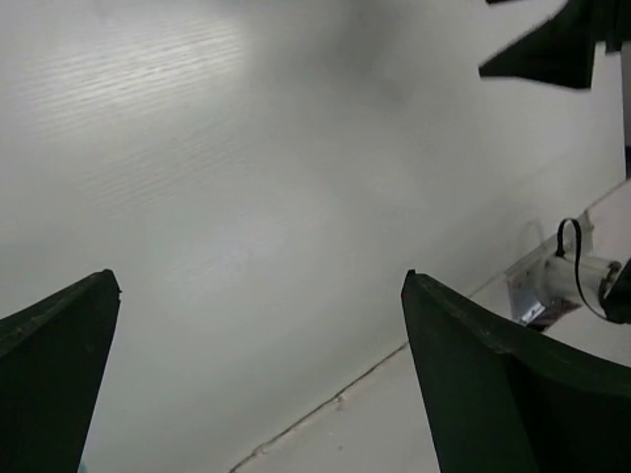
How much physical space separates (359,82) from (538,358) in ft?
1.414

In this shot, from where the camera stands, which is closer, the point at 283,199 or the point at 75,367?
the point at 75,367

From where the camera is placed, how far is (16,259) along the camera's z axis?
333 millimetres

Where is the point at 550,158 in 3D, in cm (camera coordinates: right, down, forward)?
(31.0, -10.4, 69.8)

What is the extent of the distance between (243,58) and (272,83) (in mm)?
33

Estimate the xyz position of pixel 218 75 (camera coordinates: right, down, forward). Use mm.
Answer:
(-76, -127, 397)

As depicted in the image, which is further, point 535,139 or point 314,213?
point 535,139

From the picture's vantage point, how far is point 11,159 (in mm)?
320

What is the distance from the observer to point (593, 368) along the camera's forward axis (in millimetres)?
80

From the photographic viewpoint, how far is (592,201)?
0.785 m

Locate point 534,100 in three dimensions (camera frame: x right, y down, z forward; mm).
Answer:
(273, -171, 656)

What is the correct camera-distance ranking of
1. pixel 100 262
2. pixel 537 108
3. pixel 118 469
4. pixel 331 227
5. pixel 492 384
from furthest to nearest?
pixel 537 108
pixel 331 227
pixel 118 469
pixel 100 262
pixel 492 384

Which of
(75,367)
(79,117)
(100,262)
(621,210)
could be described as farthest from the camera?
(621,210)

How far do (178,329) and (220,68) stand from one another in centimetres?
21.1

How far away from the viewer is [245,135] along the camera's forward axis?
0.421 meters

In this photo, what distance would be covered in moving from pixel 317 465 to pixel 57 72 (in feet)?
1.418

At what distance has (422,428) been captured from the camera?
62.1cm

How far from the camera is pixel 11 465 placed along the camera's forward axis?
8.9 centimetres

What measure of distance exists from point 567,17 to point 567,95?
404 mm

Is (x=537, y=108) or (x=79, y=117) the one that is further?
(x=537, y=108)

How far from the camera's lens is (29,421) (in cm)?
9.5

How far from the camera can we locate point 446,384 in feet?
0.373

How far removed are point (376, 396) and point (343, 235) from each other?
7.36 inches
